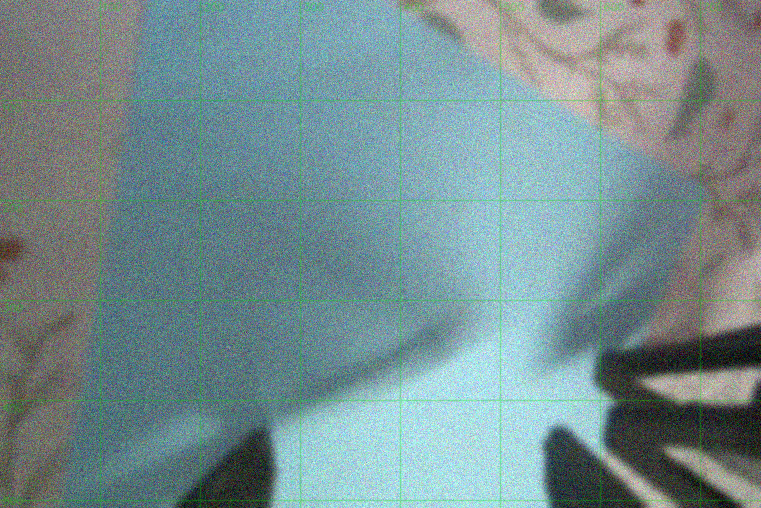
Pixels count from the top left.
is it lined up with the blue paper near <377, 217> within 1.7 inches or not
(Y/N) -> N
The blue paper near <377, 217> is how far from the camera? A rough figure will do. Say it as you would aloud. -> Four inches
